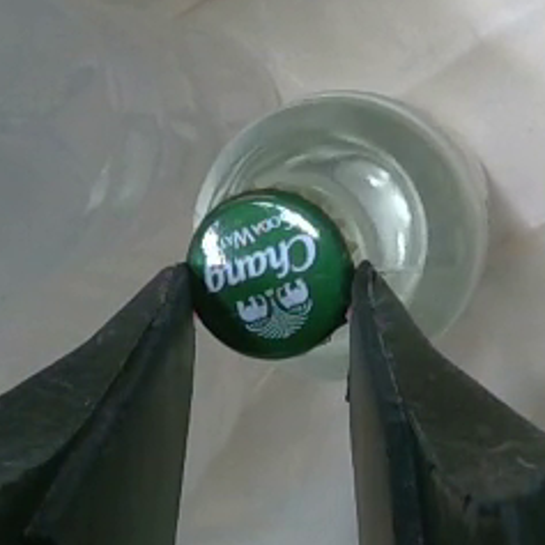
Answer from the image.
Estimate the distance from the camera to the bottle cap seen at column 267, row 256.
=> around 14.2 centimetres
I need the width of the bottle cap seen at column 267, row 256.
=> around 2.5 centimetres
